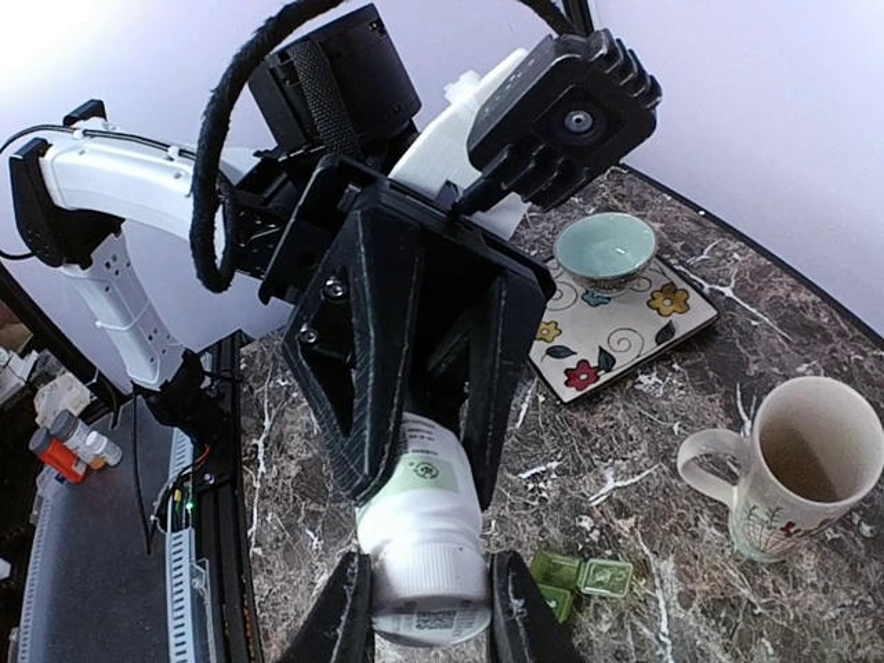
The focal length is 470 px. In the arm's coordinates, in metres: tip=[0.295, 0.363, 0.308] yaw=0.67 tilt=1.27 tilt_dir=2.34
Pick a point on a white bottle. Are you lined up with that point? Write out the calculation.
White bottle: pixel (419, 531)
Where the gripper would land if it went straight down: (430, 573)
Error right in the picture ≈ 0.001 m
Error up in the picture ≈ 0.006 m
Picture right, in the arm's axes = (cos(yaw), sin(yaw)) = (cos(0.67), sin(0.67)) = (0.784, 0.621)
Picture up, in the arm's axes = (-sin(yaw), cos(yaw)) = (-0.621, 0.784)
Move = error right * picture right + error up * picture up = 0.001 * (0.784, 0.621) + 0.006 * (-0.621, 0.784) = (-0.003, 0.005) m
Goal = tip + move = (0.295, 0.363) + (-0.003, 0.005) = (0.292, 0.368) m
Distance to move = sqrt((-0.003)^2 + 0.005^2) = 0.006 m
Lined up (within 0.02 m)? 0.006 < 0.02, so yes
